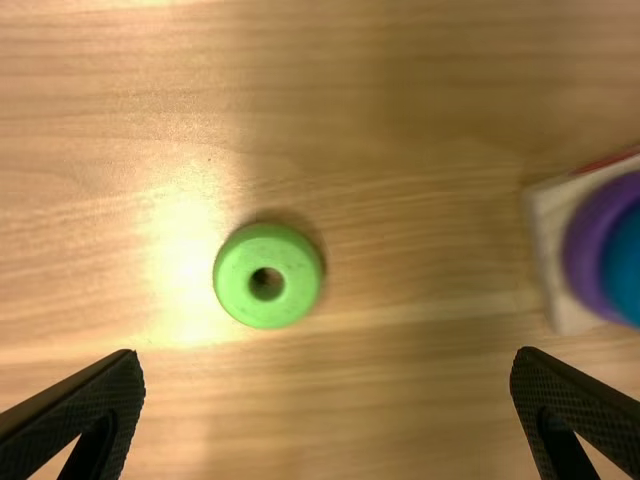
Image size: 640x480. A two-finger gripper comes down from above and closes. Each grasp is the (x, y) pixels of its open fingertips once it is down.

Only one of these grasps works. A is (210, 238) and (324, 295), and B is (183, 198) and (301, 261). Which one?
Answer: A

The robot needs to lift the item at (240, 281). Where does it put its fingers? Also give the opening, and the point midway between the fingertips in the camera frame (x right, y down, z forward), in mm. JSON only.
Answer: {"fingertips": [[194, 260], [339, 280]], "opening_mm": 74, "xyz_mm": [-28, 16, 200]}

